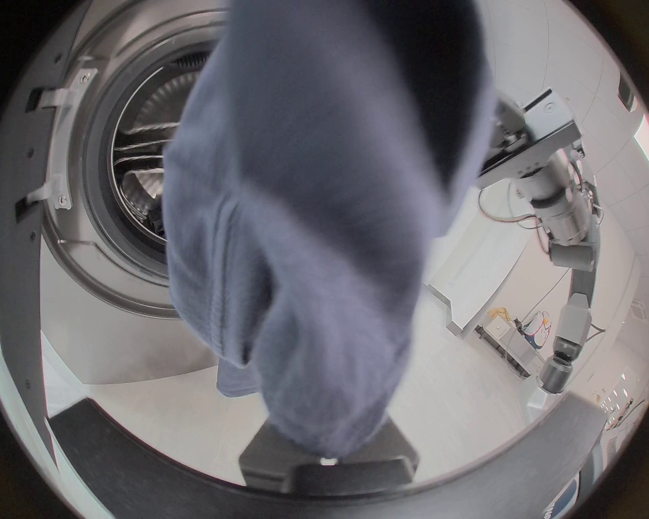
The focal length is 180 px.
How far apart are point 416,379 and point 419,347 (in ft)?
1.007

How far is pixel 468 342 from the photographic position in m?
1.405

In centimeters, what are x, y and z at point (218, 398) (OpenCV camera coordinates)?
(-25.2, 33.6, 30.9)

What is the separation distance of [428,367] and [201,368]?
106.3 cm

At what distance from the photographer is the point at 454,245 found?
2.049 meters

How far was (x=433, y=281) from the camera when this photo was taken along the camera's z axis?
227.2 centimetres

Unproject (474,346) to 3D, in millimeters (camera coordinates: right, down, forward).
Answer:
(1621, 952, 1386)

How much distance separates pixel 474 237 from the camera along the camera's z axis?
6.189ft

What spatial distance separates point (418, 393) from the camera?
23.63 inches

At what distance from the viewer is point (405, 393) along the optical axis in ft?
1.884

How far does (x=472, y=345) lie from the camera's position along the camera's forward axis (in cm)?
139.0

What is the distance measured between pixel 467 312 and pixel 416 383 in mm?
1124

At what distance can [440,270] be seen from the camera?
2205mm

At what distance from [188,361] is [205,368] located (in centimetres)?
7.2

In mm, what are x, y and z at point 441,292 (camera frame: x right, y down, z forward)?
(1682, 485, 2186)

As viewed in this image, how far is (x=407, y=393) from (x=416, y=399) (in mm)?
55

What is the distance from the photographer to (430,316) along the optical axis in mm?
1493
